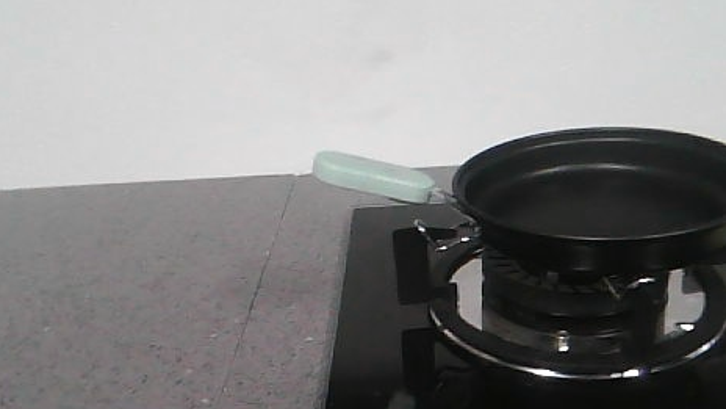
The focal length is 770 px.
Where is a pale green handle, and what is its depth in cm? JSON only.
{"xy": [362, 174], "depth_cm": 39.3}
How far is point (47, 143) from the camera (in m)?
0.725
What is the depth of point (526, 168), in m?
0.495
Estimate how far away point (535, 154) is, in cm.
49.6
